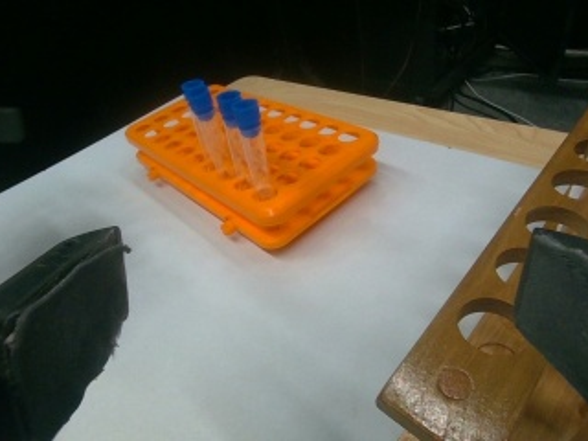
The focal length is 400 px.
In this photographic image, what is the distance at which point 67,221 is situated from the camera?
15.23 inches

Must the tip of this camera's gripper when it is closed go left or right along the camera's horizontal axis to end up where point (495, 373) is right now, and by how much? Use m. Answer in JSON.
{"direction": "right", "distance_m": 0.057}

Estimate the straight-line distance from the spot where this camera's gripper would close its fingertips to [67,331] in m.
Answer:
0.065

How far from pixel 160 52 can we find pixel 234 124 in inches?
42.62

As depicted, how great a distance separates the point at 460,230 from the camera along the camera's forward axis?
28.9 centimetres

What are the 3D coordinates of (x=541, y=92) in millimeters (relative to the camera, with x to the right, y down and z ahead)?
(988, -512, 1627)

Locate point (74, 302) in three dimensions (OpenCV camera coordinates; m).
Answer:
(-0.038, 0.014, 0.067)

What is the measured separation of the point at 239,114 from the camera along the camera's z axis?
0.232 meters

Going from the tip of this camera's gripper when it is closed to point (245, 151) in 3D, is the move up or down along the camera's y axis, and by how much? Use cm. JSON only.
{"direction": "up", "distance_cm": 5.0}

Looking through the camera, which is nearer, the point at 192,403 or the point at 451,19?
the point at 192,403

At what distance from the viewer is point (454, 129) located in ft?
1.398

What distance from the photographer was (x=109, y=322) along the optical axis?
0.078 metres

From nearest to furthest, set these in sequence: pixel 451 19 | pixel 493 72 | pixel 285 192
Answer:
1. pixel 285 192
2. pixel 451 19
3. pixel 493 72

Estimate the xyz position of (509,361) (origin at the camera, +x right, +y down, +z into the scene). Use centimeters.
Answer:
(6.7, 4.4, 12.7)

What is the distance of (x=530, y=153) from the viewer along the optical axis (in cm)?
37.3

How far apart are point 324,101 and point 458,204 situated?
281mm

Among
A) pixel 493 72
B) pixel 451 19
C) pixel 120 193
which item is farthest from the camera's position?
pixel 493 72

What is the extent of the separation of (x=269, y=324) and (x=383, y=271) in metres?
0.084

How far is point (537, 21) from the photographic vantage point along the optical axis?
149.2 centimetres

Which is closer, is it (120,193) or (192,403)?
(192,403)

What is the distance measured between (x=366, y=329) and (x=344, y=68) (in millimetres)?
1482

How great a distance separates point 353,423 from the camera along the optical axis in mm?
201

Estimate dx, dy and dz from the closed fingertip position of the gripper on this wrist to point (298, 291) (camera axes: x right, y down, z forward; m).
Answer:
(-0.001, 0.042, 0.160)

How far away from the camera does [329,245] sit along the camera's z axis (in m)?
0.300

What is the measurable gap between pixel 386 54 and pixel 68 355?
1592mm

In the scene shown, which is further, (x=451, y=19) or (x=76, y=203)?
(x=451, y=19)

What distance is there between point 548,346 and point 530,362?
0.053m
